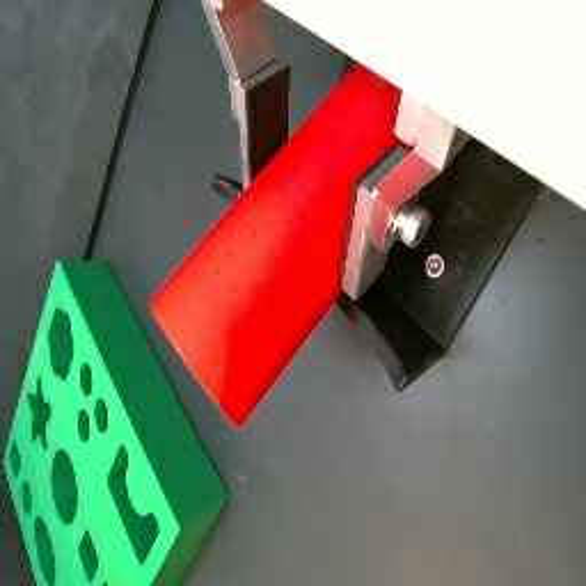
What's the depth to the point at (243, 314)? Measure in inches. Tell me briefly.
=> The depth is 4.8 inches.
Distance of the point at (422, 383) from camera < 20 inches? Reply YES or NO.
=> YES
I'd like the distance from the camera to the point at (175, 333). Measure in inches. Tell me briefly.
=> Its depth is about 4.7 inches.
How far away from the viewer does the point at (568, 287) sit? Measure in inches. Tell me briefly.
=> About 6.4 inches.
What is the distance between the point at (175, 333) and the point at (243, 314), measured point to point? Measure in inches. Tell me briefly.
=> Best guess: 0.9 inches.
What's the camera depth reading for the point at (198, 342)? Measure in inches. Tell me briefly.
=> 4.6 inches, roughly.
